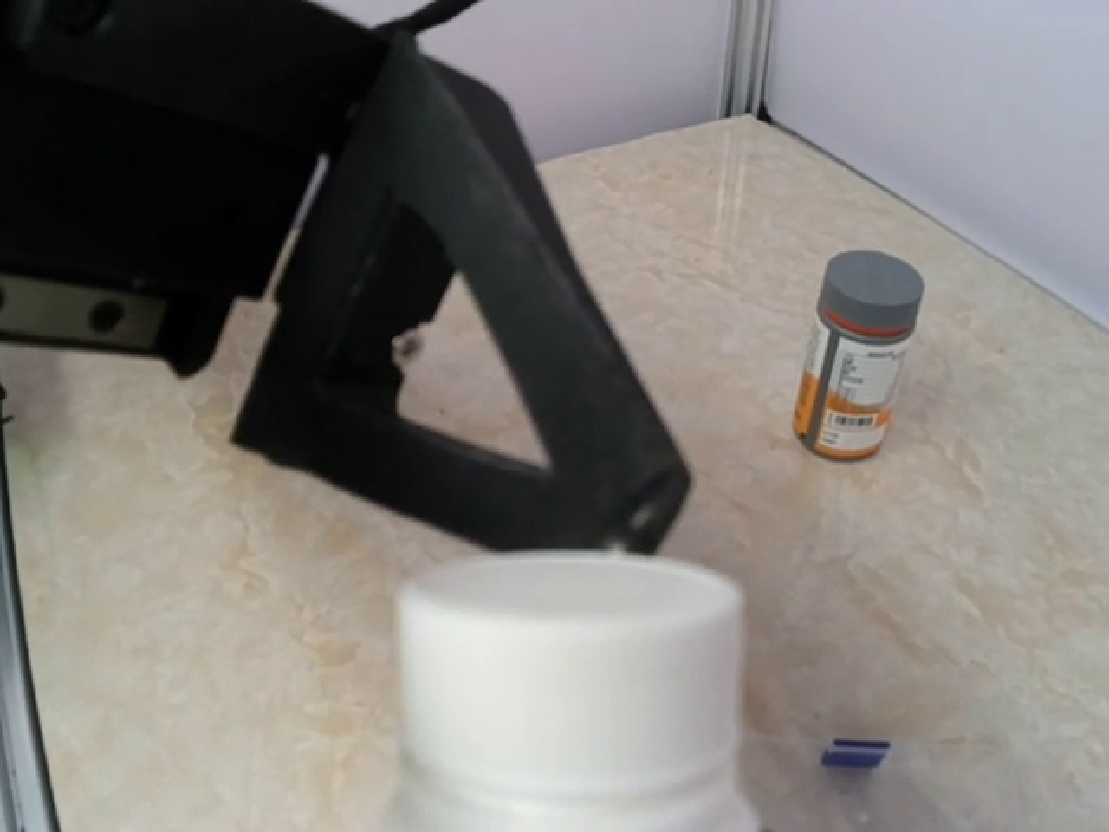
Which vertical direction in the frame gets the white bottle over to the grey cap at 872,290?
up
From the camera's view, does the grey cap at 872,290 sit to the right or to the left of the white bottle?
right
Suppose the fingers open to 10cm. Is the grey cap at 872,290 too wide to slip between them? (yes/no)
no
